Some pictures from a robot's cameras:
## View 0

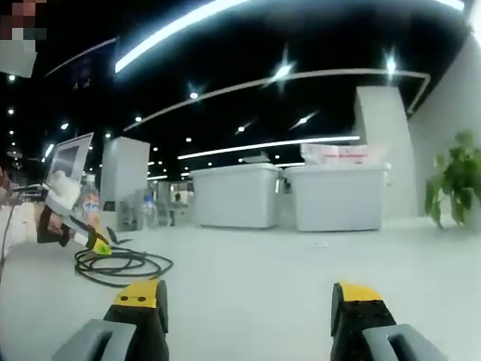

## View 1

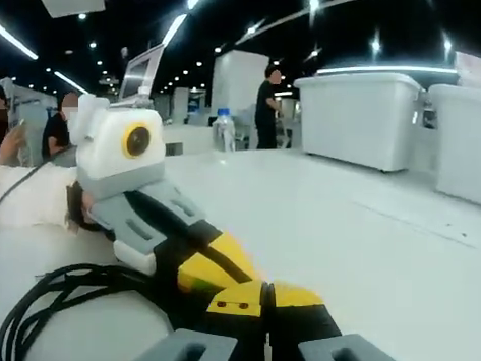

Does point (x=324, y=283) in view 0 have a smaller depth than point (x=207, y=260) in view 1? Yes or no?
no
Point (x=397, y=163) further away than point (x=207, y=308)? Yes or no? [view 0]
yes
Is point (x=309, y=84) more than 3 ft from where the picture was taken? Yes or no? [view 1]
no
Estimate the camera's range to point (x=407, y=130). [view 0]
about 7 ft
